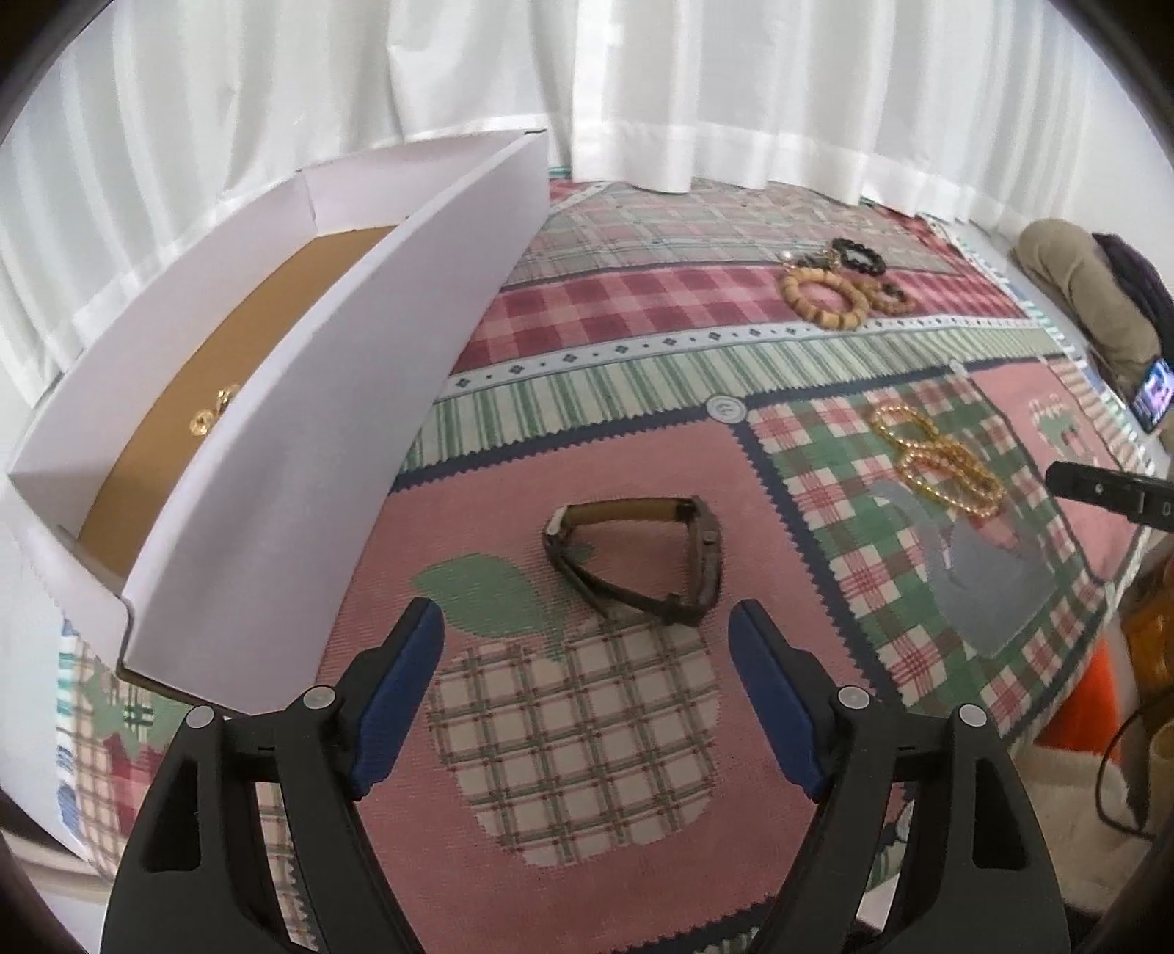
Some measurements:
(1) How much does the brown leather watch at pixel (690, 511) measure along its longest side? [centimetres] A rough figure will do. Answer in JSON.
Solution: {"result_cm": 7}
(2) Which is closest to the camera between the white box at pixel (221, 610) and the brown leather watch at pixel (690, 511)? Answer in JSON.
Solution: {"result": "white box"}
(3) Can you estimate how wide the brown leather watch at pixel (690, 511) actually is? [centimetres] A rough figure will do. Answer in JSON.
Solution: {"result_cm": 4}
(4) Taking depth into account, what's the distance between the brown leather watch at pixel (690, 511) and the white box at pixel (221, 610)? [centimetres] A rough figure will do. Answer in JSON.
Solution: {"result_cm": 18}
